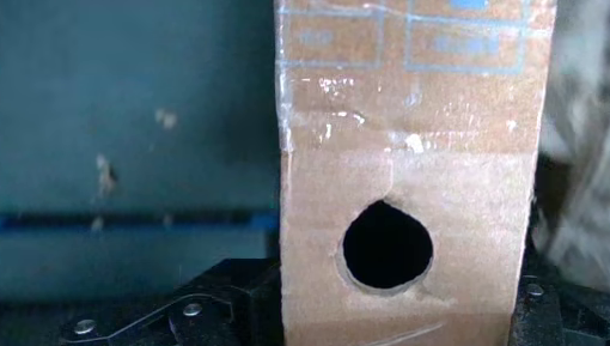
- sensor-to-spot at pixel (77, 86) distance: 24 centimetres
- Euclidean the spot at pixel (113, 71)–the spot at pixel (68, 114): 3 centimetres
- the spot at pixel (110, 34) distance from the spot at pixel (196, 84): 4 centimetres
